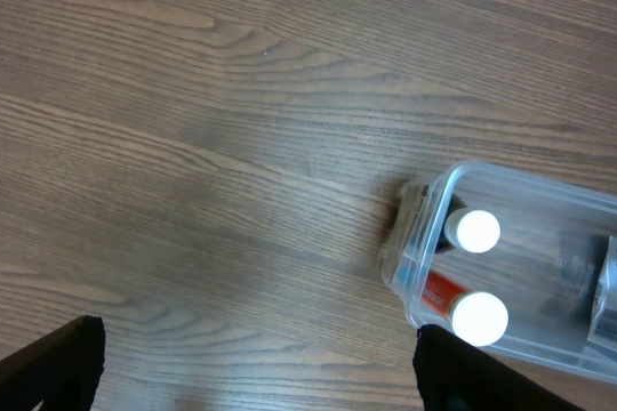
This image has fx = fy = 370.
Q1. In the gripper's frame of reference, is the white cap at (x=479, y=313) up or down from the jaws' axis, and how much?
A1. Down: 3.5 inches.

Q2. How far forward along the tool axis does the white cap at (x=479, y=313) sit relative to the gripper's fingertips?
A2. 4.2 inches.

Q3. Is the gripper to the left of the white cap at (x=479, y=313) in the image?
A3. Yes.

